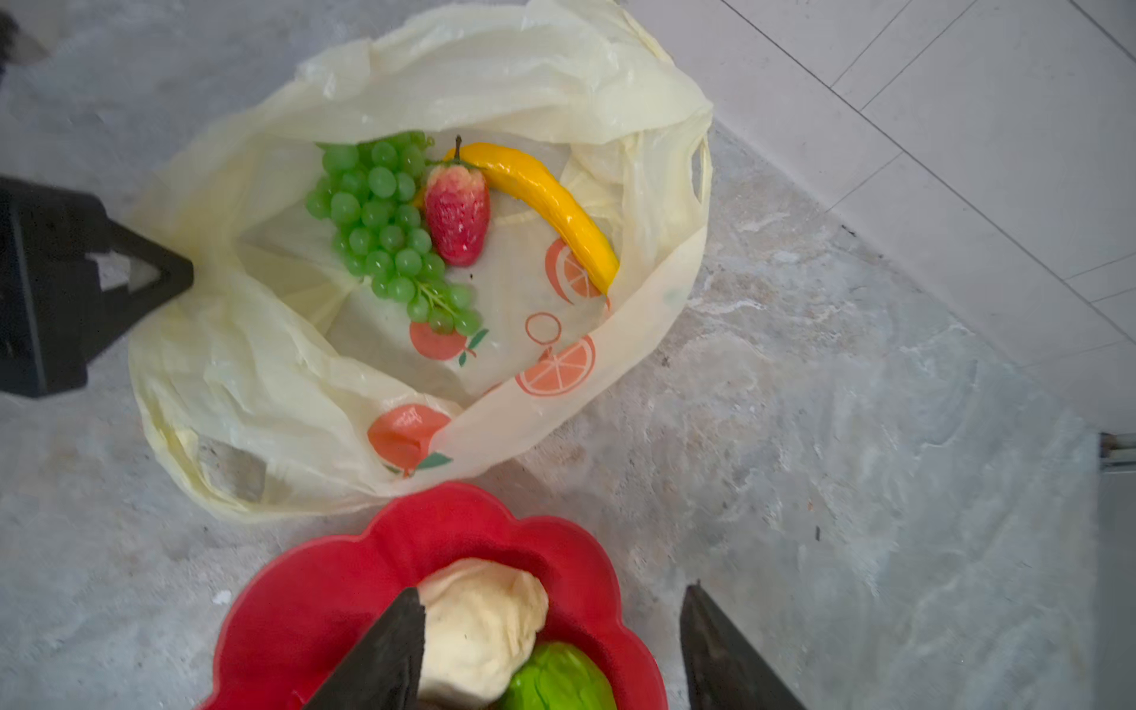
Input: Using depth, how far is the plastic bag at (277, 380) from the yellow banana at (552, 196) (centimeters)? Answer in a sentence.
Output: They're about 24.3 centimeters apart.
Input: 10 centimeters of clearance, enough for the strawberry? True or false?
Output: true
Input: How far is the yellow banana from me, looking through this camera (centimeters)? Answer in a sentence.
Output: It's roughly 33.9 centimeters from the lens.
